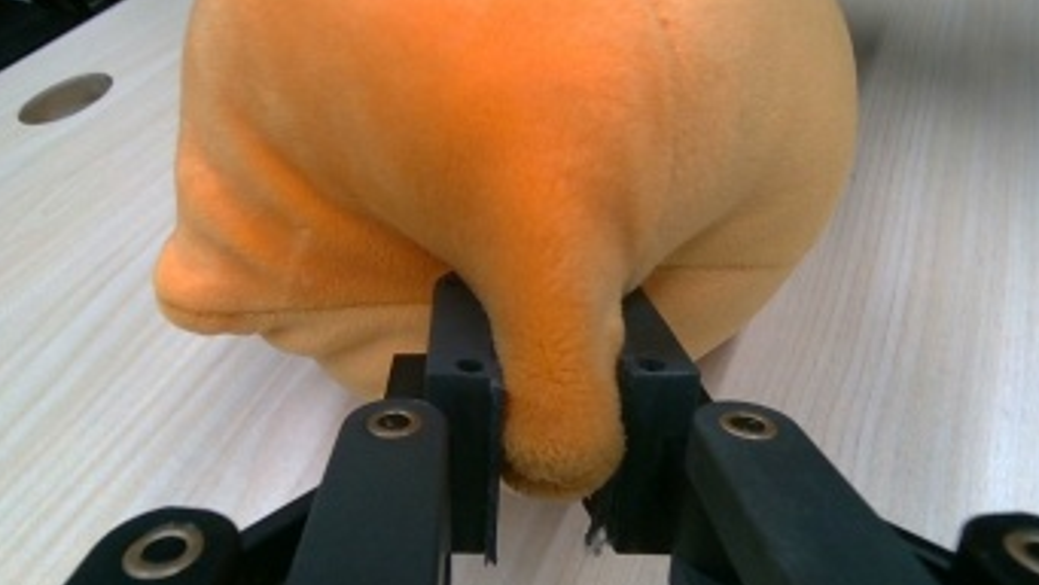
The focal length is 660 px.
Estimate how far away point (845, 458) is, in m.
0.14
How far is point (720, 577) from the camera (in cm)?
7.1
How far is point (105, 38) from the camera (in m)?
0.40
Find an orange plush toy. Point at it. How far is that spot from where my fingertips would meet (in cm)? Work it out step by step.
Where the fingertips would meet: pixel (531, 333), depth ≈ 11.4 cm
Orange plush toy: pixel (516, 123), depth ≈ 7.6 cm
Forward = object depth - fingertip depth = 7.6 - 11.4 = -3.8 cm
Right of the fingertips ≈ -0.5 cm
Down from the fingertips ≈ -2.7 cm
Straight-line distance = √(forward² + right² + down²) = √((-3.8)² + (-0.5)² + (-2.7)²) = 4.7 cm
